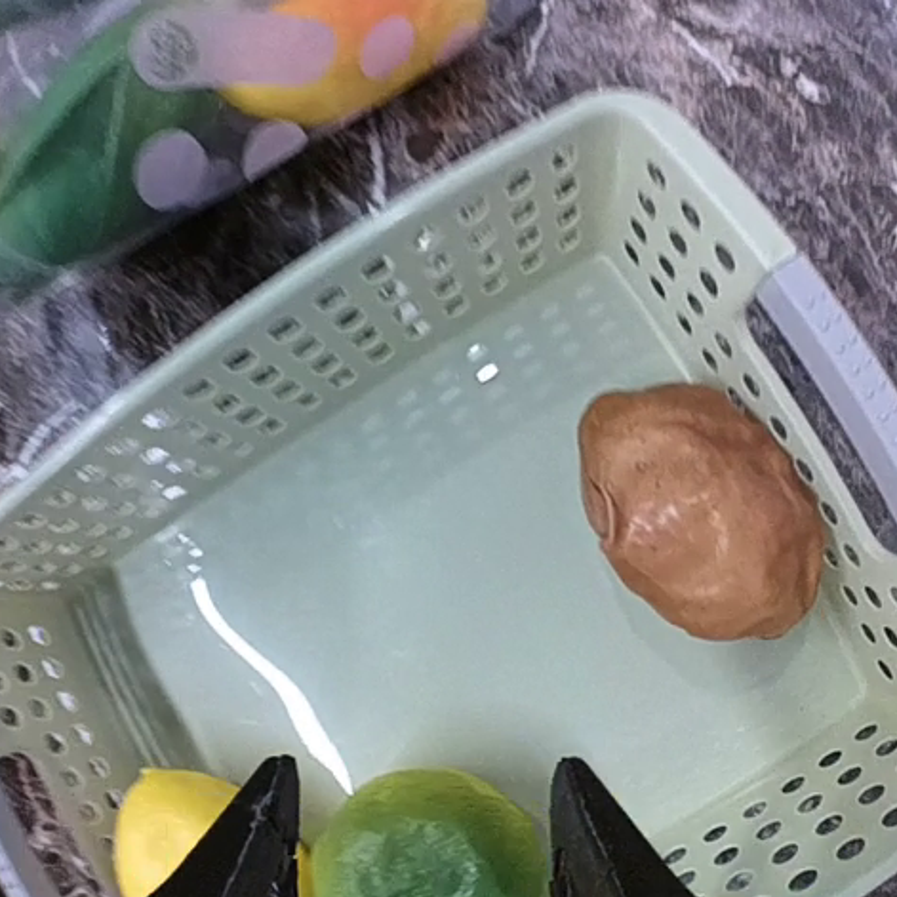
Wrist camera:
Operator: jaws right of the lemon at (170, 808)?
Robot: Yes.
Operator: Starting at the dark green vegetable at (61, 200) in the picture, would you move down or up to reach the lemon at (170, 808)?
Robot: Down.
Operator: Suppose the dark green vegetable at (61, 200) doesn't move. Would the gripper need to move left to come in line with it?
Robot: Yes.
